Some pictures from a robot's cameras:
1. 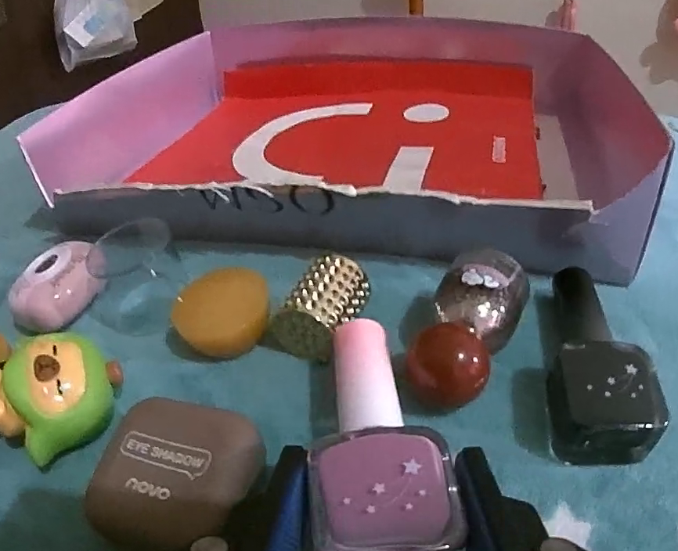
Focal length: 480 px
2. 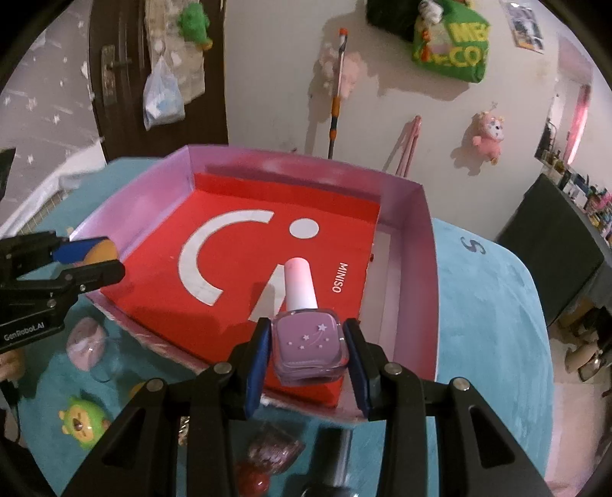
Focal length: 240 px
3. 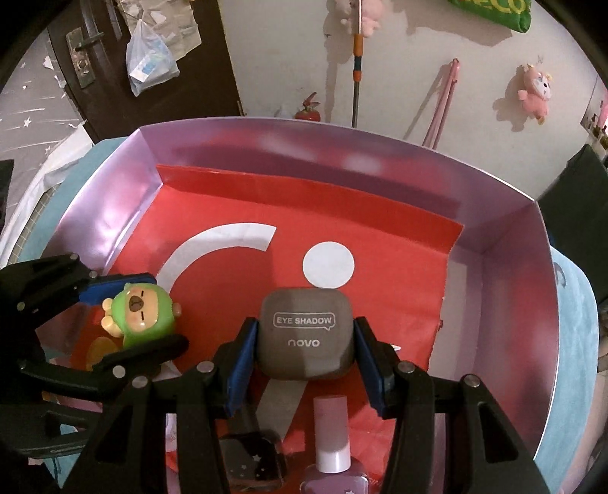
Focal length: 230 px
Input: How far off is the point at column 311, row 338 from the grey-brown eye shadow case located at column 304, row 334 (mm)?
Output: 4 mm
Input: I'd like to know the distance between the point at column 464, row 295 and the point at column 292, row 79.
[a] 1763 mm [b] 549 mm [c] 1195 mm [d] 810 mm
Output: [c] 1195 mm
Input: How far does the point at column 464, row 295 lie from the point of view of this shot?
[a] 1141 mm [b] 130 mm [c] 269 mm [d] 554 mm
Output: [b] 130 mm
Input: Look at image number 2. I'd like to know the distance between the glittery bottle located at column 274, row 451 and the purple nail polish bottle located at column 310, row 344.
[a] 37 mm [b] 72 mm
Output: [b] 72 mm
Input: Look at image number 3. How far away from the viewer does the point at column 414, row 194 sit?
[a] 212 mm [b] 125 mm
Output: [b] 125 mm
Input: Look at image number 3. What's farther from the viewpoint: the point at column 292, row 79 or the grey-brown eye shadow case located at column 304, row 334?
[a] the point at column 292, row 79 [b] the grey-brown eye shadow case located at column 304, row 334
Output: [a] the point at column 292, row 79
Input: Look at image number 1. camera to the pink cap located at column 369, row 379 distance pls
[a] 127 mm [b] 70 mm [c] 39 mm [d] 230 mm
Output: [a] 127 mm
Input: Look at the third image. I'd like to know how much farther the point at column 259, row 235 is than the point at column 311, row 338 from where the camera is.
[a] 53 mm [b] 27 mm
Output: [a] 53 mm
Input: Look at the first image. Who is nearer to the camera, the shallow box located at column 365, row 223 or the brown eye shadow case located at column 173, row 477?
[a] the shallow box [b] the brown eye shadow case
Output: [b] the brown eye shadow case
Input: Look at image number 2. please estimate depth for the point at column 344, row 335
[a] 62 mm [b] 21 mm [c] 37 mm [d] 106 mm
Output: [d] 106 mm
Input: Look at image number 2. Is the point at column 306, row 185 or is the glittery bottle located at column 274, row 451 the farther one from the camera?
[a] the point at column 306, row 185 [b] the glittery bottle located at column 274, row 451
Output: [a] the point at column 306, row 185
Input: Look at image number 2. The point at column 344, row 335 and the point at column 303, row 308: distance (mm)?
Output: 25 mm
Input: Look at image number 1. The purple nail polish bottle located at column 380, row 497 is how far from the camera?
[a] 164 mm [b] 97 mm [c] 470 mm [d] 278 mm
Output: [b] 97 mm
